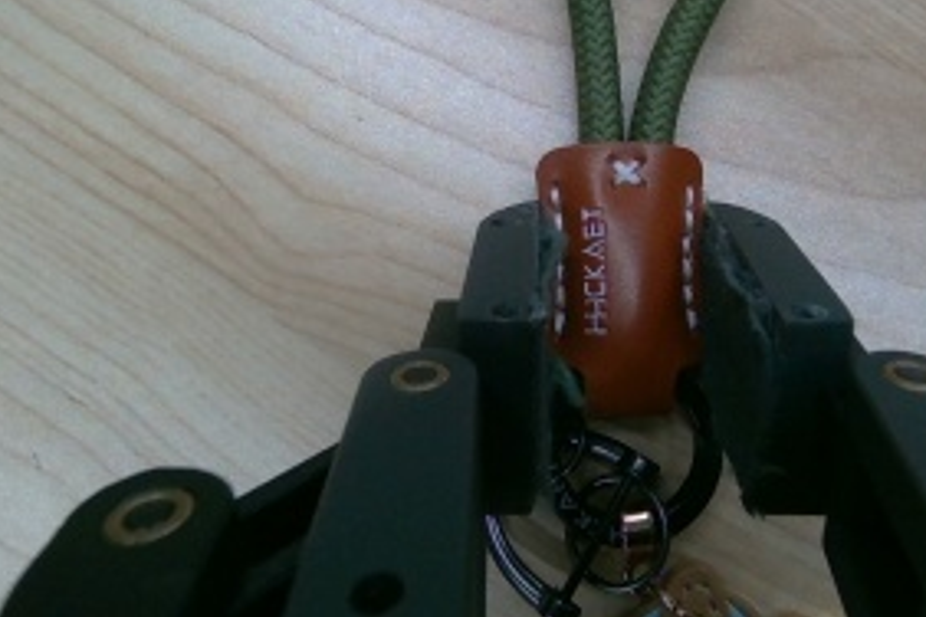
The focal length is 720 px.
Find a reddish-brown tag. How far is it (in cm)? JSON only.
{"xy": [618, 188], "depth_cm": 8.8}
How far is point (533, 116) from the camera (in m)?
0.12
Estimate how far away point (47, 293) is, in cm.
11.2
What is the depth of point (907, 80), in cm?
11.8
